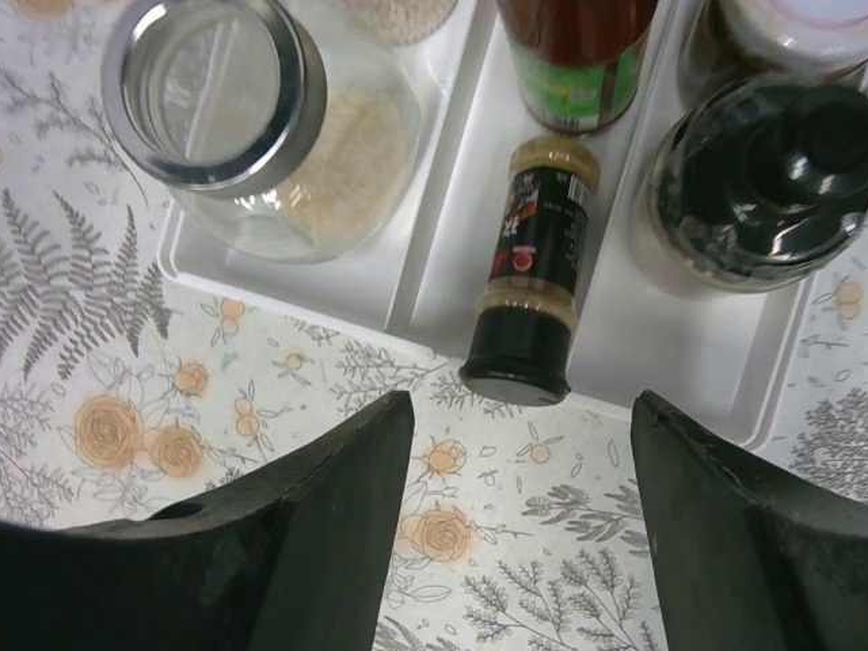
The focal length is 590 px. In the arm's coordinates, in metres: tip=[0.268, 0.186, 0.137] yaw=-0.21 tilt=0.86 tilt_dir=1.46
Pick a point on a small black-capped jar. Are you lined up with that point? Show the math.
Small black-capped jar: at (526, 305)
Spot straight below the gripper: (540, 381)
Gap right in the picture ≈ -0.006 m
Gap up in the picture ≈ 0.026 m
Picture right, in the arm's axes = (cos(yaw), sin(yaw)) = (cos(-0.21), sin(-0.21)) = (0.978, -0.208)
Picture up, in the arm's axes = (-sin(yaw), cos(yaw)) = (0.208, 0.978)
Move = gap right * picture right + gap up * picture up = -0.006 * (0.978, -0.208) + 0.026 * (0.208, 0.978) = (0.000, 0.027) m
Target = tip + move = (0.268, 0.186) + (0.000, 0.027) = (0.268, 0.213) m
Distance to move = sqrt(0.000^2 + 0.027^2) = 0.027 m
Lined up (within 0.02 m)? 0.027 >= 0.02, so no
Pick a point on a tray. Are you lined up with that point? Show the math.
Tray: at (691, 349)
Spot straight below the gripper: (540, 381)
Gap right in the picture ≈ 0.064 m
Gap up in the picture ≈ 0.007 m
Picture right, in the arm's axes = (cos(yaw), sin(yaw)) = (cos(-0.21), sin(-0.21)) = (0.978, -0.208)
Picture up, in the arm's axes = (-sin(yaw), cos(yaw)) = (0.208, 0.978)
Move = gap right * picture right + gap up * picture up = 0.064 * (0.978, -0.208) + 0.007 * (0.208, 0.978) = (0.064, -0.006) m
Target = tip + move = (0.268, 0.186) + (0.064, -0.006) = (0.332, 0.180) m
Distance to move = sqrt(0.064^2 + (-0.006)^2) = 0.064 m
Lined up (within 0.02 m)? 0.064 >= 0.02, so no
